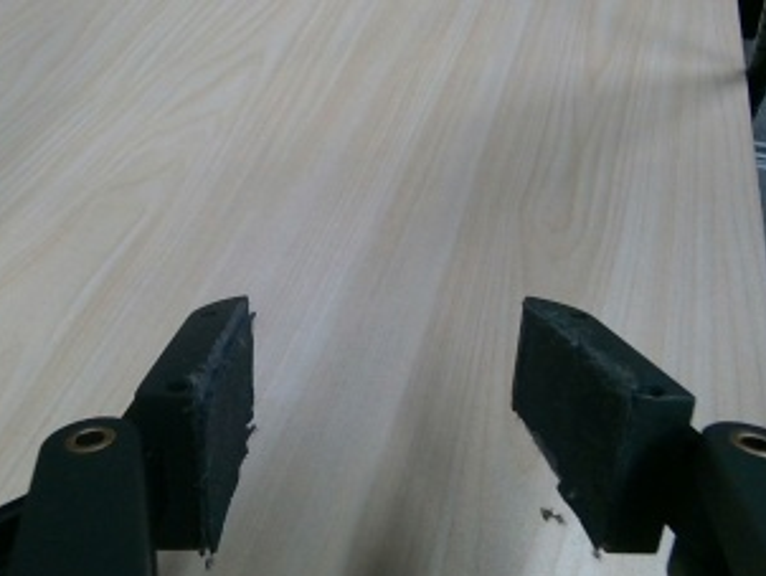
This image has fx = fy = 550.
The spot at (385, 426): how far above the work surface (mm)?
Around 0 millimetres.
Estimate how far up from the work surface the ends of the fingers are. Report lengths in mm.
Around 57 millimetres.
